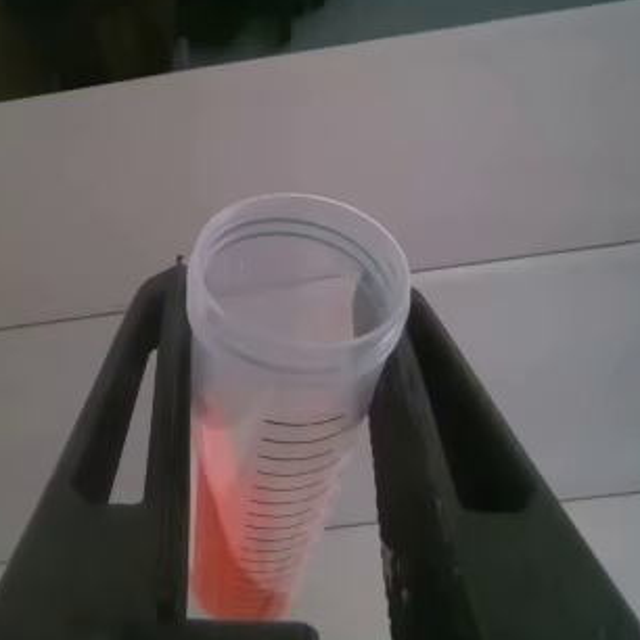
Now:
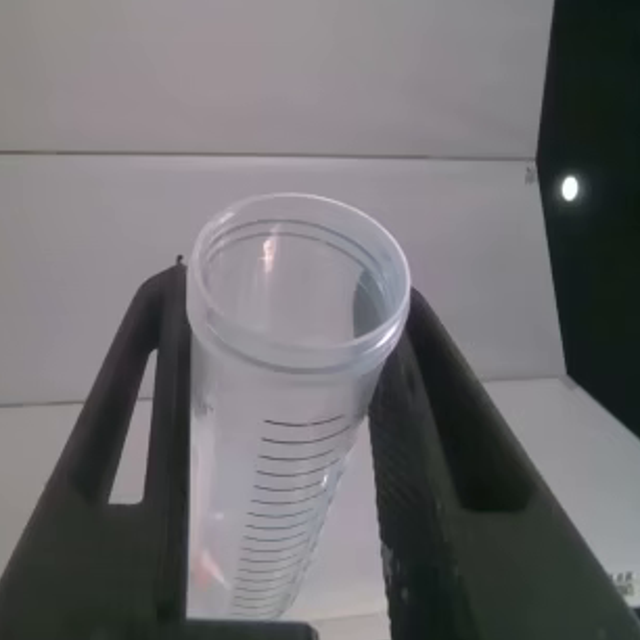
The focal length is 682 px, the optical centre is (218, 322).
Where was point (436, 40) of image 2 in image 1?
[629, 123]
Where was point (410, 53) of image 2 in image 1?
[603, 140]
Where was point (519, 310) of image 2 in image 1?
out of view
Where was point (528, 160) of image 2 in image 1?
out of view
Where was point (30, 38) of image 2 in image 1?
[229, 192]
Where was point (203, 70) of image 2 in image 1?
[390, 192]
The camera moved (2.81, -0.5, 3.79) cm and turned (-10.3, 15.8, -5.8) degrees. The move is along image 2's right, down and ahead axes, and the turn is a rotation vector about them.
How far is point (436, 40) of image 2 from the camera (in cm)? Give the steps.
Same point in image 1: (629, 123)
Lens distortion: small
Corrected for the turn = (629, 123) rotated by (10.3, -15.8, 5.8) degrees = (443, 47)
Shift in x = 443 - 436 = 7 px, too small to triangulate
Depth by eye: about 110.8 cm
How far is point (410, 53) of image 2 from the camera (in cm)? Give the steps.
Same point in image 1: (603, 140)
Lens distortion: small
Corrected for the turn = (603, 140) rotated by (10.3, -15.8, 5.8) degrees = (419, 59)
Shift in x = 419 - 410 = 9 px, too small to triangulate
Depth by eye: about 110.8 cm
